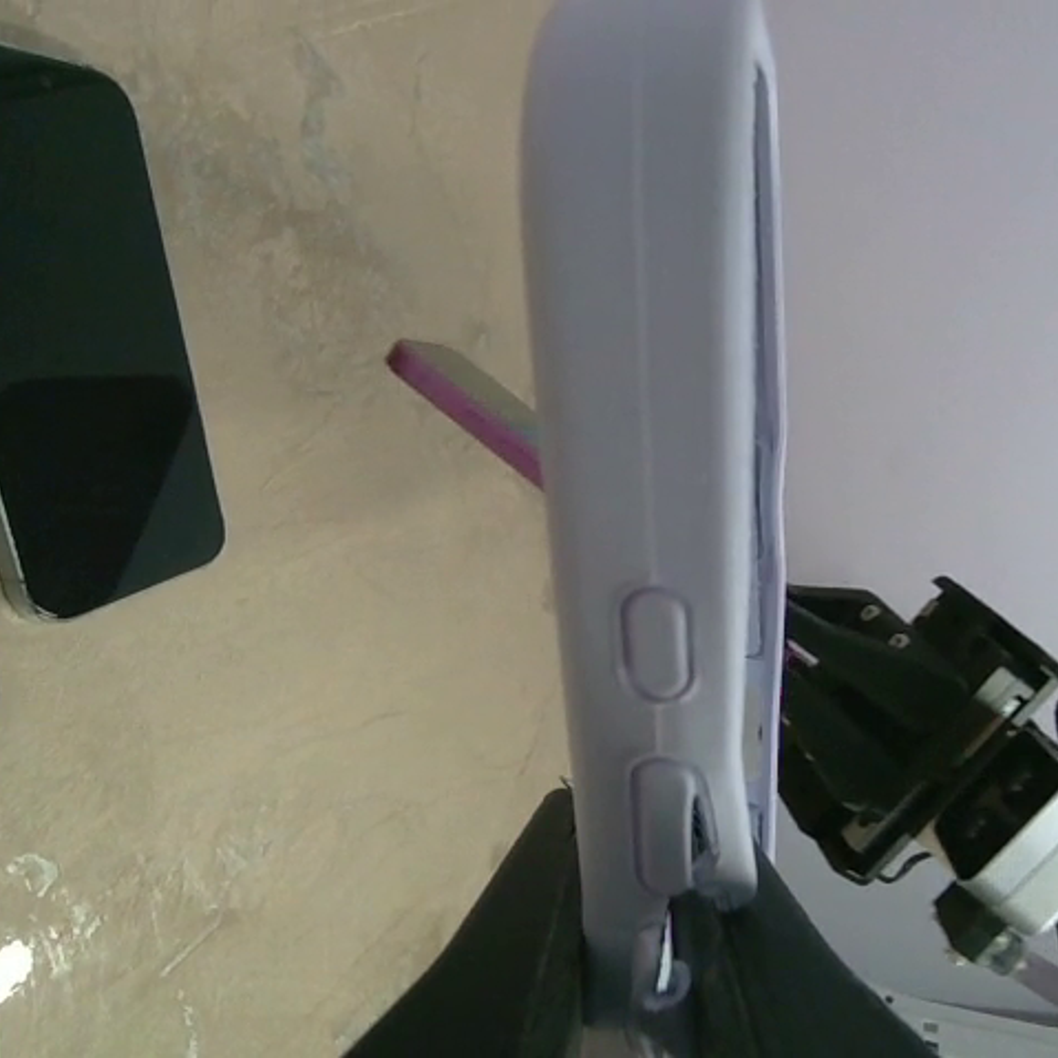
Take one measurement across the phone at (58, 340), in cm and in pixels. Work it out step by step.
Real size ~ 13.6 cm
Edge pixels: (0, 77), (116, 599)
Size in pixels = sqrt((116 - 0)**2 + (599 - 77)**2) = 535 px
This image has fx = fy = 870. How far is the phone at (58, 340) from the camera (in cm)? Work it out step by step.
Depth = focal length * real size / size in pixels = 870 * 13.6 / 535 = 22.1 cm
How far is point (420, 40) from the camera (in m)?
0.43
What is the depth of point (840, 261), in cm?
71.6
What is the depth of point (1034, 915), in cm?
22.1
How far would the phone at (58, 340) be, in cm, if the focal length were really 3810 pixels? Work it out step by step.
Depth = focal length * real size / size in pixels = 3810 * 13.6 / 535 = 96.9 cm
